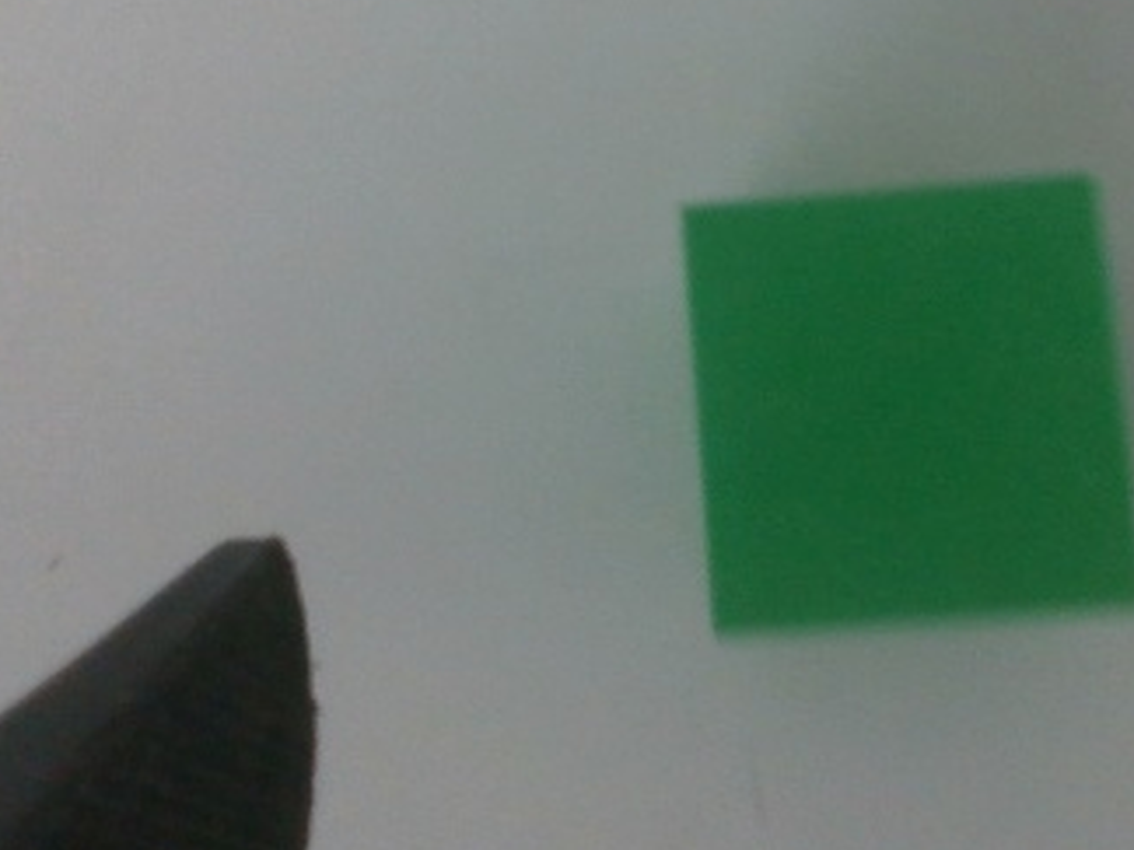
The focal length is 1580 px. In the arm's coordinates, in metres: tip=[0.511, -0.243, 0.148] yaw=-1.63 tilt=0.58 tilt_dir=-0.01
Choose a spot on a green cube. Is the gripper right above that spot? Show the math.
Green cube: pixel (911, 418)
Spot straight below the gripper: (824, 600)
Gap right in the picture ≈ 0.012 m
Gap up in the picture ≈ 0.021 m
Picture right, in the arm's axes = (cos(yaw), sin(yaw)) = (cos(-1.63), sin(-1.63)) = (-0.059, -0.998)
Picture up, in the arm's axes = (-sin(yaw), cos(yaw)) = (0.998, -0.059)
Move = gap right × picture right + gap up × picture up = 0.012 × (-0.059, -0.998) + 0.021 × (0.998, -0.059) = (0.020, -0.013) m
Target = tip + move = (0.511, -0.243) + (0.020, -0.013) = (0.531, -0.256) m
Length of the move = √(0.020² + (-0.013)²) = 0.024 m
Lined up (within 0.02 m)? 0.024 ≥ 0.02, so no
